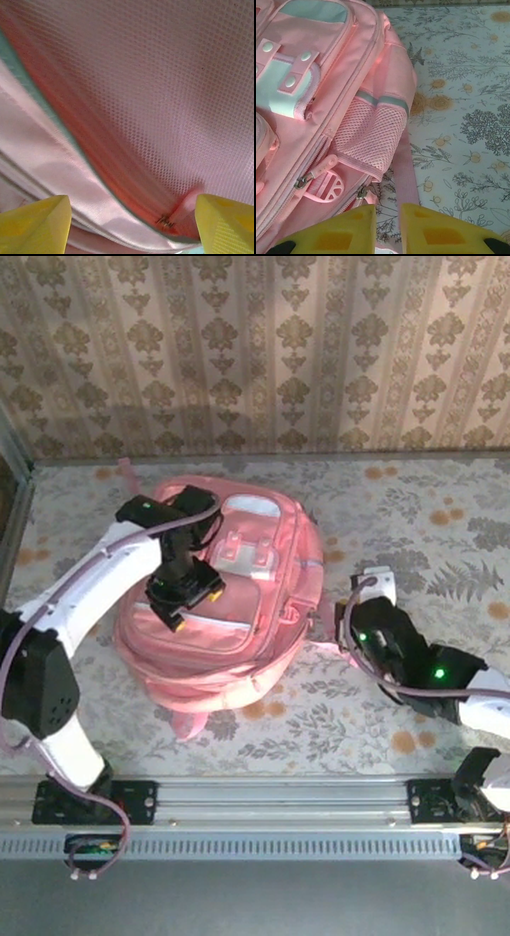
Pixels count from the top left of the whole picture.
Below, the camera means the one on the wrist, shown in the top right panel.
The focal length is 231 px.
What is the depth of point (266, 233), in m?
0.20
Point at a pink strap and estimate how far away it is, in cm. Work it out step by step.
Pixel: (406, 174)
Edges: (394, 173), (414, 171)
Apparent span = √((414 - 394)² + (173 - 171)²) = 20 px
Real span ≈ 2.5 cm
Depth = focal length × real span / apparent span = 231 × 2.5 / 20 = 28.9 cm
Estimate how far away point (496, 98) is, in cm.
33.0
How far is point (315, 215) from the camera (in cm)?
21.6
